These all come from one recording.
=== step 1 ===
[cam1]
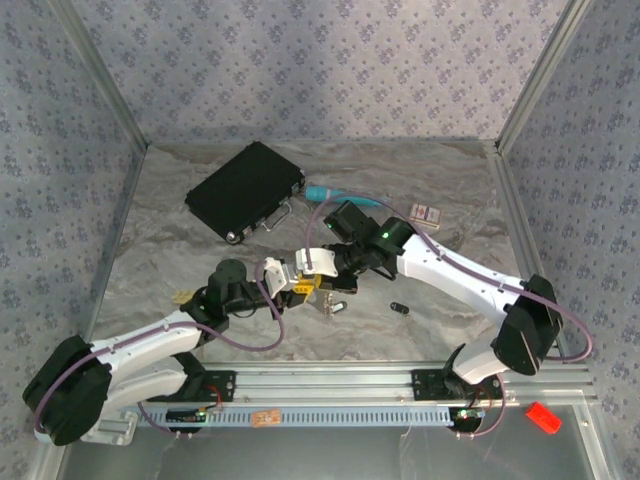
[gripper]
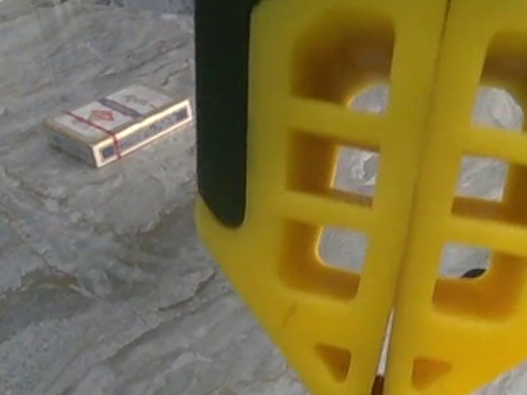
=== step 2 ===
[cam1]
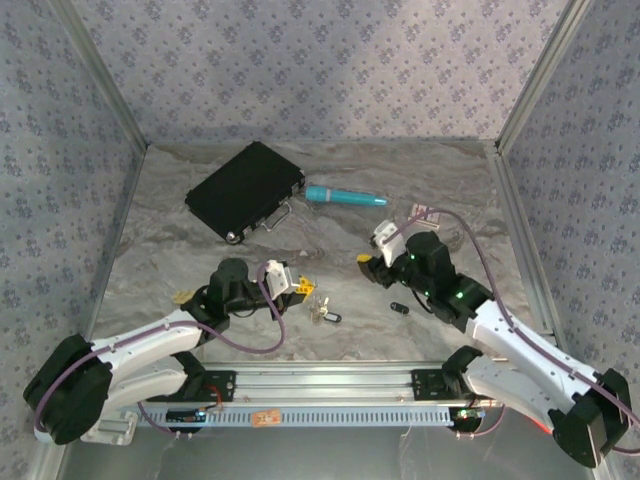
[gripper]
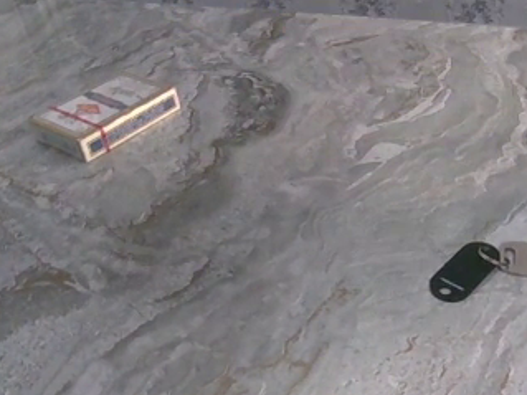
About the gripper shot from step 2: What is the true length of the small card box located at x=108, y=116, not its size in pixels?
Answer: Around 9.6 cm.
